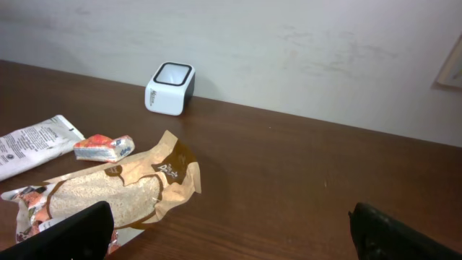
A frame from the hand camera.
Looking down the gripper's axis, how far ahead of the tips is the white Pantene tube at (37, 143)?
Approx. 23 centimetres.
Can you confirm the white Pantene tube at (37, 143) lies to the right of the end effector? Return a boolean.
False
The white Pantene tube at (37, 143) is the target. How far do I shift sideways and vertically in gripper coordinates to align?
Left by 29 centimetres; down by 9 centimetres.
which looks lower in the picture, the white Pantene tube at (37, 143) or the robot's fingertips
The robot's fingertips.
